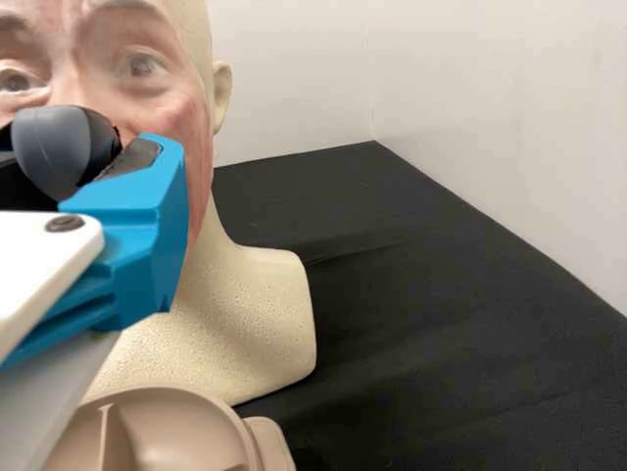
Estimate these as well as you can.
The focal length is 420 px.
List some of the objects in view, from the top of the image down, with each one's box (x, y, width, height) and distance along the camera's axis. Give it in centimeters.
1. mannequin head: [0, 0, 231, 242], 21.5 cm
2. beige divided plate: [44, 388, 251, 83], 29.1 cm

